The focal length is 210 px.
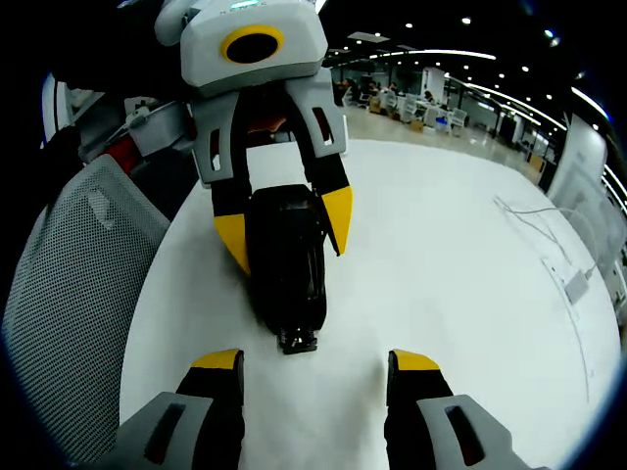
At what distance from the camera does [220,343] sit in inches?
5.49

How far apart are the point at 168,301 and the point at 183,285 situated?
0.078ft

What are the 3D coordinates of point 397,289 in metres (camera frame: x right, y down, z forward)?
(0.072, 0.035, 0.171)

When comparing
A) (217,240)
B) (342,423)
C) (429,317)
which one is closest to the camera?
(342,423)

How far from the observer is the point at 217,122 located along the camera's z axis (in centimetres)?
10.4

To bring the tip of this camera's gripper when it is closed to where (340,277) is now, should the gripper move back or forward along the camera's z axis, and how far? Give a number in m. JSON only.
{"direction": "forward", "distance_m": 0.056}

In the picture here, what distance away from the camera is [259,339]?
144mm

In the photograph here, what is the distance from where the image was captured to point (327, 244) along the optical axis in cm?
21.1

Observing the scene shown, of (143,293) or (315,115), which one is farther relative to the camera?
(143,293)

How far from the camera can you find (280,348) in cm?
14.0

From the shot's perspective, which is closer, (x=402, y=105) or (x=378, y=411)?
(x=378, y=411)

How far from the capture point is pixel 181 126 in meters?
0.919

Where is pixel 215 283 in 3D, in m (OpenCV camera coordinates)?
(-0.096, 0.032, 0.179)

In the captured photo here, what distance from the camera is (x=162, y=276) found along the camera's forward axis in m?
0.181

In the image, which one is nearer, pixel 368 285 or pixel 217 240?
pixel 368 285

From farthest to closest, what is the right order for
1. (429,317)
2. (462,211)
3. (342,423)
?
(462,211), (429,317), (342,423)

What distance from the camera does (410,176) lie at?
0.318 meters

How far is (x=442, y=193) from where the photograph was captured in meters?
0.286

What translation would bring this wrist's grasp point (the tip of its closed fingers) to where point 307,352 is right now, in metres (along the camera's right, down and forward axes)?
(-0.011, 0.013, 0.012)

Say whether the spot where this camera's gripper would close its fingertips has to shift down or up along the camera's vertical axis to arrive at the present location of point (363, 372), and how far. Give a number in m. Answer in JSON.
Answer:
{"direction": "down", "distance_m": 0.025}

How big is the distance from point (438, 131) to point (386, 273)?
4.363 meters

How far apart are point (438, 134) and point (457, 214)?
410.8 cm

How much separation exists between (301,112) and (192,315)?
0.182m

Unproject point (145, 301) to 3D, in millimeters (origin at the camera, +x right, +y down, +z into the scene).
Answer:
(-180, 54, 159)

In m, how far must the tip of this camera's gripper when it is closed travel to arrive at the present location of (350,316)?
0.039

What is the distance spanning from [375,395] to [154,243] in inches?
12.80

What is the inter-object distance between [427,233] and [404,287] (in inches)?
3.47
